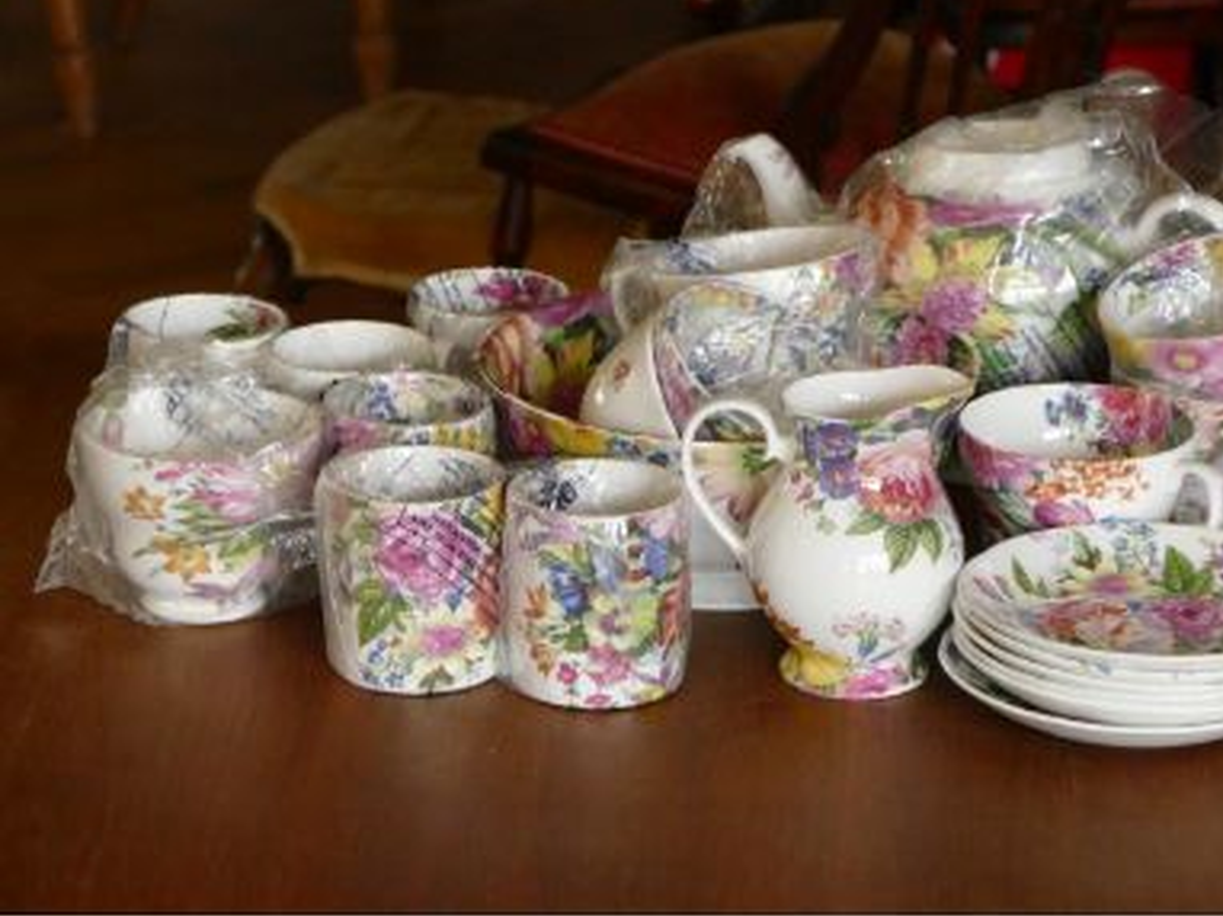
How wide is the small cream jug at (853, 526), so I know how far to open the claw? 9.1 cm
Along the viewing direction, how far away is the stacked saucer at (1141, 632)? 162.7 cm
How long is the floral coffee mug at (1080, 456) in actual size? 9.9 cm
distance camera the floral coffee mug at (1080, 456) 170.3 cm
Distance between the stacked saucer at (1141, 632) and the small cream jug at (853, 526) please 12.2 cm
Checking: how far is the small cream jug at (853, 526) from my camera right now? 158.7 cm
